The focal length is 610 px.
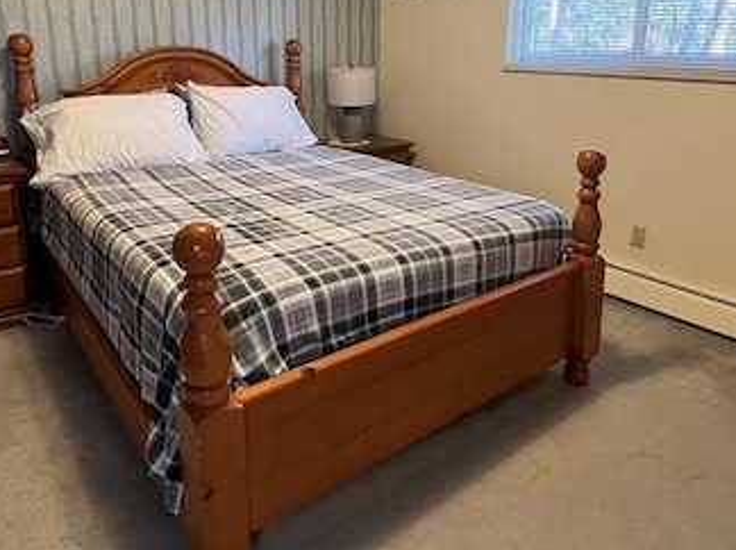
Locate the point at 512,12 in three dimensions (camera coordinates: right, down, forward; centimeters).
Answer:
(77, -141, 305)

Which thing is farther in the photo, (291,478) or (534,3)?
(534,3)

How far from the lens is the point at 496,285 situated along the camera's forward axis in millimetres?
1878

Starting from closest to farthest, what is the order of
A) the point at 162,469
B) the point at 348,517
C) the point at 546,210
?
1. the point at 162,469
2. the point at 348,517
3. the point at 546,210

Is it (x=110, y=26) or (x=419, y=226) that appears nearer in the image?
(x=419, y=226)

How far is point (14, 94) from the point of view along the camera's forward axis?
8.95 ft

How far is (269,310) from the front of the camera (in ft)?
4.63

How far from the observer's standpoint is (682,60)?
8.10 feet

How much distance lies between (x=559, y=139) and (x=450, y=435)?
1.73 meters

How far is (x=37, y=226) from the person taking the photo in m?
2.63

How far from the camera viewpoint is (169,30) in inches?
119

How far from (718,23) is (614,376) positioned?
1475mm

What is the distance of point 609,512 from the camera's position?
66.9 inches

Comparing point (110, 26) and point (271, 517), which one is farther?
point (110, 26)

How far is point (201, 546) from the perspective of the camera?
4.50ft

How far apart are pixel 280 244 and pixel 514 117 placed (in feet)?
6.59

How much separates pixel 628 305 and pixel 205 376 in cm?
227

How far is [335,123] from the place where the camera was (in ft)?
12.6

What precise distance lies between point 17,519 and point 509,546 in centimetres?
124

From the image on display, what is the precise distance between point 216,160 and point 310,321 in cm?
157

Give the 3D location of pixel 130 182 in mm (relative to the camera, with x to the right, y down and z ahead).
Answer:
(-929, -375, 2353)

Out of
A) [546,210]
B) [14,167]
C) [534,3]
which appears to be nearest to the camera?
[546,210]

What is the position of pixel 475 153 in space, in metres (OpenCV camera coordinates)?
(0.64, -0.73, 3.49)
